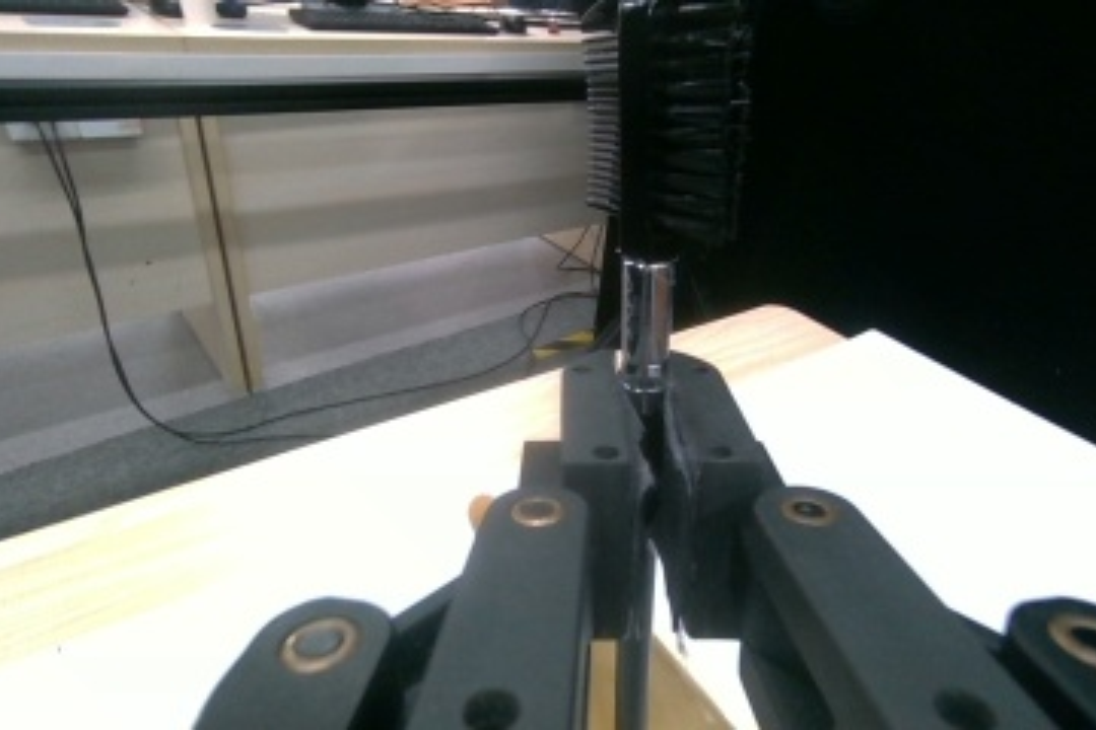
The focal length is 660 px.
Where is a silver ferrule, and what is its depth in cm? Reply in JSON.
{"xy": [646, 275], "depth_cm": 8.9}
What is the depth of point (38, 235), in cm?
104.9
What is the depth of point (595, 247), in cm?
206.5
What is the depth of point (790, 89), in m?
1.23
